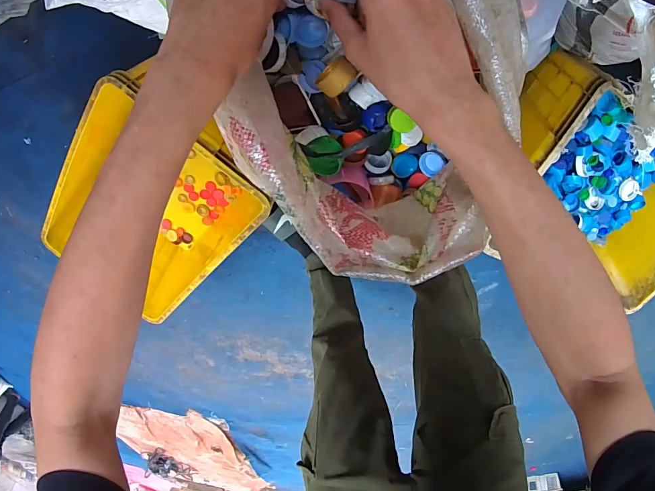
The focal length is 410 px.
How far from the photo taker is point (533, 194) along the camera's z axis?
25.6 cm

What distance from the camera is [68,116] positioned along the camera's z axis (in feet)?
3.306

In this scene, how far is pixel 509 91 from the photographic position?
29.0cm

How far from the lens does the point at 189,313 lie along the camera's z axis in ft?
5.266

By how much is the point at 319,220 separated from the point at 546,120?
58.6cm

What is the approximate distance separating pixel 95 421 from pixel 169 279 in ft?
3.429

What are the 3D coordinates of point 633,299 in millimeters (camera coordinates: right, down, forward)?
(860, 182, 923)

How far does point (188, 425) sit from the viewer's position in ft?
8.007

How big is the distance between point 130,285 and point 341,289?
2.599 feet

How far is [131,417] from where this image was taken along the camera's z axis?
2556 mm

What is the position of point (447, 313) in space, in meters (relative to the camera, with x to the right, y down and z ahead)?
(0.181, 0.106, 0.603)

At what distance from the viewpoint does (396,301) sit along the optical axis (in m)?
1.395

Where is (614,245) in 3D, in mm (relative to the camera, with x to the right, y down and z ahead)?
(889, 25, 1054)

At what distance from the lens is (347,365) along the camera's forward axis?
0.768 meters

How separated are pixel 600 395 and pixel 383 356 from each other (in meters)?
1.479

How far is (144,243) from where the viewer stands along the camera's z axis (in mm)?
243
